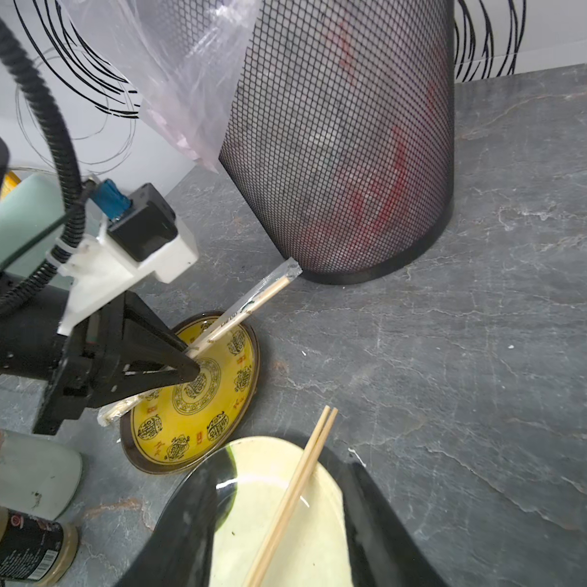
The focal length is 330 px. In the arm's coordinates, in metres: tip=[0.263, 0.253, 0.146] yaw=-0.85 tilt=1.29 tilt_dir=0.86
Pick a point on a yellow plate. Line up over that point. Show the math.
Yellow plate: pixel (187, 417)
Spot straight below the gripper: (384, 561)
Error right in the picture ≈ -0.150 m
Error up in the picture ≈ 0.104 m
Picture right, in the arm's axes = (cos(yaw), sin(yaw)) = (cos(-0.85), sin(-0.85)) = (0.660, -0.751)
Picture up, in the arm's axes = (-sin(yaw), cos(yaw)) = (0.751, 0.660)
Move = error right × picture right + error up × picture up = -0.150 × (0.660, -0.751) + 0.104 × (0.751, 0.660) = (-0.021, 0.181) m
New position = tip + move = (0.263, 0.253) + (-0.021, 0.181) = (0.242, 0.434) m
Distance to move = √((-0.021)² + 0.181²) = 0.182 m
Lined up before moving (within 0.02 m)? 0.182 ≥ 0.02, so no
